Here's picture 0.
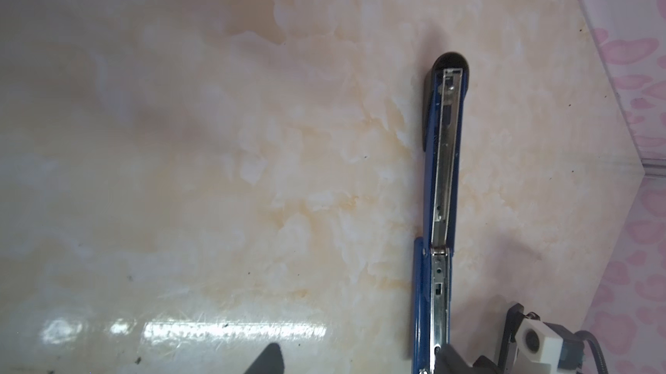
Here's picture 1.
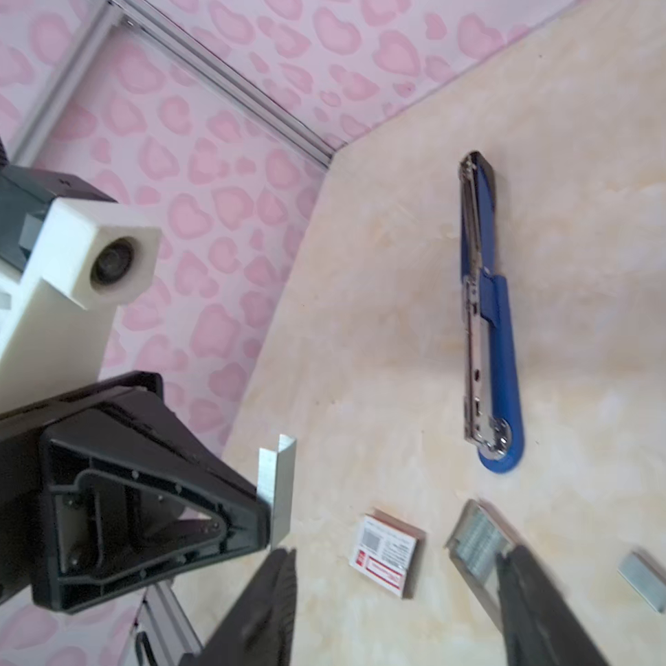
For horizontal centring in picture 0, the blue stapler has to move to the left.
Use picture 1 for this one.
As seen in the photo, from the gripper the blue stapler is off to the right.
